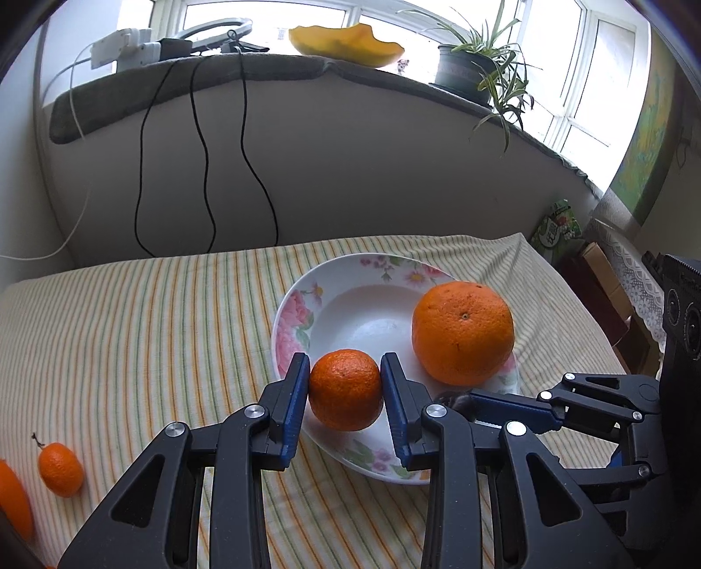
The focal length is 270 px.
### How far away does the surface at (398, 314) sit from the point where this was shot?
A) 21.6 centimetres B) 43.5 centimetres
A

### What distance is the surface at (224, 81) from the camera at?
A) 22.9 centimetres B) 15.4 centimetres
A

### hey which is further back, the surface at (355, 222) or the surface at (231, 292)
A) the surface at (355, 222) B) the surface at (231, 292)
A

### Is it the surface at (385, 123) or the surface at (192, 325) that's farther from the camera?
A) the surface at (192, 325) B) the surface at (385, 123)
B

### How far is the surface at (488, 210) located from the surface at (231, 292)?
A) 106.0 centimetres B) 58.9 centimetres
B

### Please report the distance between the lens and the surface at (488, 210).
A) 55.7 centimetres B) 109.4 centimetres
A

### Say how far the surface at (385, 123) is from the surface at (398, 314).
A) 43.4 centimetres B) 30.2 centimetres
B

